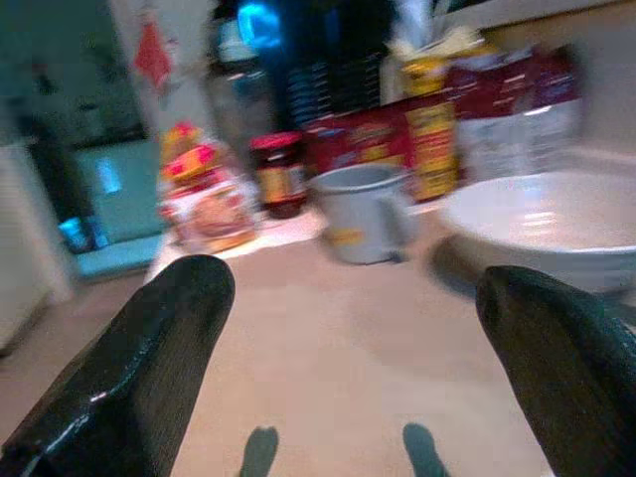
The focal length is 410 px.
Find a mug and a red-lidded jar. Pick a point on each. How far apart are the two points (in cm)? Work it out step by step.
Mug: at (363, 199), depth ≈ 33.8 cm
Red-lidded jar: at (276, 151), depth ≈ 49.9 cm
Gap in the image plane ≈ 11.7 cm
Depth gap = 49.9 - 33.8 = 16.1 cm
Distance = √(gap in the image plane² + depth gap²) = √(11.7² + 16.1²) = 19.9 cm
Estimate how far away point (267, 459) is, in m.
0.207
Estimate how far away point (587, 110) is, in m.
0.490
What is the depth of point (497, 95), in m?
0.467
